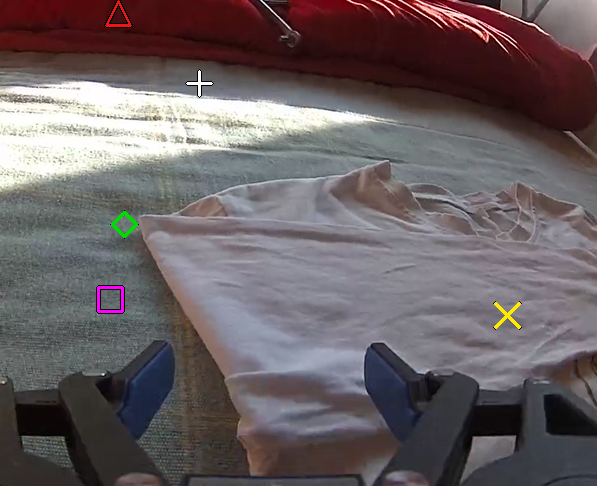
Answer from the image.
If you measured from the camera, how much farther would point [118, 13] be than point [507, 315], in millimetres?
Around 253 mm deeper.
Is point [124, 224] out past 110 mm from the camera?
Yep.
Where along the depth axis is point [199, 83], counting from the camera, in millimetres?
472 mm.
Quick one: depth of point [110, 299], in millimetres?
197 mm.
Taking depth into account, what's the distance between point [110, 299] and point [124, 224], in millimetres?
About 63 mm.
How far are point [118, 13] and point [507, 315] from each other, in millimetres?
Straight line: 554 mm.
